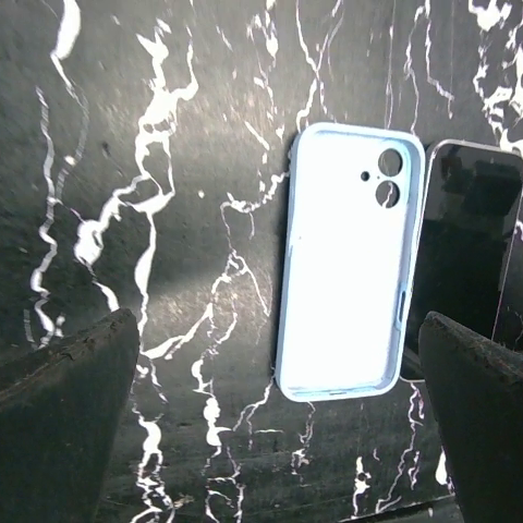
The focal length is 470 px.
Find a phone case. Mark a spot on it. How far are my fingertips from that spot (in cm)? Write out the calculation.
Where the fingertips would meet: pixel (277, 322), depth ≈ 14.9 cm
Phone case: pixel (352, 234), depth ≈ 26.2 cm
Ahead = object depth − fingertip depth = 26.2 − 14.9 = 11.3 cm
Right of the fingertips ≈ 4.0 cm
Down from the fingertips ≈ -3.5 cm
Distance = √(ahead² + right² + down²) = √(11.3² + 4.0² + (-3.5)²) = 12.5 cm
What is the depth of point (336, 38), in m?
0.243
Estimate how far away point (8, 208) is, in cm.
20.8
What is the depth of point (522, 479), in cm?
8.6
